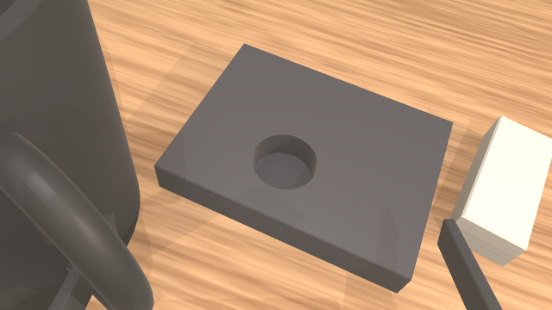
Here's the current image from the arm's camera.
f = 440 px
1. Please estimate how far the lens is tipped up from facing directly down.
approx. 34 degrees
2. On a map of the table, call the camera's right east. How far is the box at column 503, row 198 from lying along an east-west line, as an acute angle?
approx. 59 degrees
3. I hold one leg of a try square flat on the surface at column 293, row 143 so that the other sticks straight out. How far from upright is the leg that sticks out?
approx. 90 degrees
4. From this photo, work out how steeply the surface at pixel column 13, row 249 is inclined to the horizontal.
approx. 89 degrees
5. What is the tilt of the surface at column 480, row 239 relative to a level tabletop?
approx. 90 degrees
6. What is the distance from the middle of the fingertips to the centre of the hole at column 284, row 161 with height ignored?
approx. 42 millimetres
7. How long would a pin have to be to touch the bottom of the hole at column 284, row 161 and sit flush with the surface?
approx. 14 millimetres
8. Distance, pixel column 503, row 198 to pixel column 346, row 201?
approx. 64 millimetres
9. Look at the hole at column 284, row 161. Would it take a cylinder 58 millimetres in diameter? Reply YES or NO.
NO
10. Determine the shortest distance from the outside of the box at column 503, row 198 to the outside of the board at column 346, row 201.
approx. 11 millimetres
